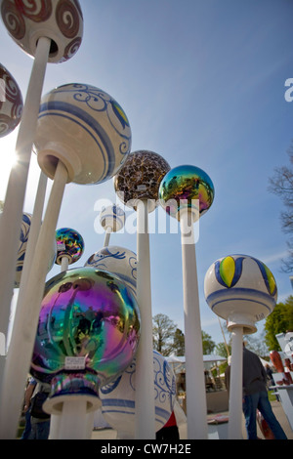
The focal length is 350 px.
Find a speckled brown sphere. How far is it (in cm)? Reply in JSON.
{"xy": [141, 177], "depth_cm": 98.7}
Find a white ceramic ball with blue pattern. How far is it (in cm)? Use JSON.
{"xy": [82, 134], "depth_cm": 71.7}
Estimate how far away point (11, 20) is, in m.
0.74
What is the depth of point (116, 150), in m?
0.77
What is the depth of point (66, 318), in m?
0.60
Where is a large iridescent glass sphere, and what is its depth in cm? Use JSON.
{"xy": [84, 331], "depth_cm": 59.8}
